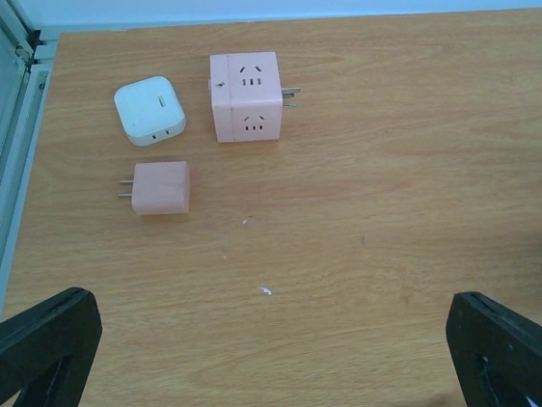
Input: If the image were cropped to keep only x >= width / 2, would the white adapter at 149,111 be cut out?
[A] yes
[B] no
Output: A
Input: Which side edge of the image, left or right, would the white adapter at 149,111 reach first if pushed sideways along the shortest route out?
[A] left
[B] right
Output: A
